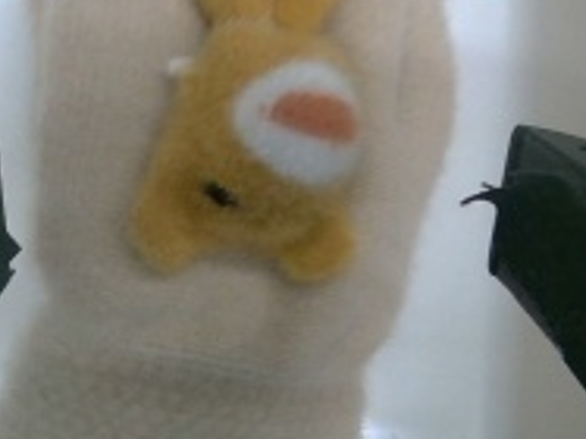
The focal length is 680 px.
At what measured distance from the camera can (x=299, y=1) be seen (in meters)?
0.126

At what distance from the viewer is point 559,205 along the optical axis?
94 mm

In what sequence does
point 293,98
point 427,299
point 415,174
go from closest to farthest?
point 293,98, point 415,174, point 427,299

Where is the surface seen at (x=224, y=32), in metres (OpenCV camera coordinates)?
(-0.012, -0.032, 0.116)

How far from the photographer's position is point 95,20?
12.1 centimetres

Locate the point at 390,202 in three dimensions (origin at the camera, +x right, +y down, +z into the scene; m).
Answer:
(0.018, -0.003, 0.131)

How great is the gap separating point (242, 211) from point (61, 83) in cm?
4.2

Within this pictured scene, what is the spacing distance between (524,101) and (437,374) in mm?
77

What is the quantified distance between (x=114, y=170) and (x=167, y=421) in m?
0.044

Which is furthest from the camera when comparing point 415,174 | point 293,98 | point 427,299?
point 427,299

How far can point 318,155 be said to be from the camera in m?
0.108

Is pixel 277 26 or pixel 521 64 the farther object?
pixel 521 64

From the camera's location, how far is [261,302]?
0.391 feet

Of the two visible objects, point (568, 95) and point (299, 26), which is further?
point (568, 95)

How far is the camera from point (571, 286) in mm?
93

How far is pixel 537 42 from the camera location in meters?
0.193

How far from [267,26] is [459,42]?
8.1 cm

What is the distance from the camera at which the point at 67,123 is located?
116 millimetres

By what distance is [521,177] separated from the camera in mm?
102

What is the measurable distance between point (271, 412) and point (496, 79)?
4.47 inches

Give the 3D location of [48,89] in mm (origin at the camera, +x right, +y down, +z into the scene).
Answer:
(-44, -24, 118)
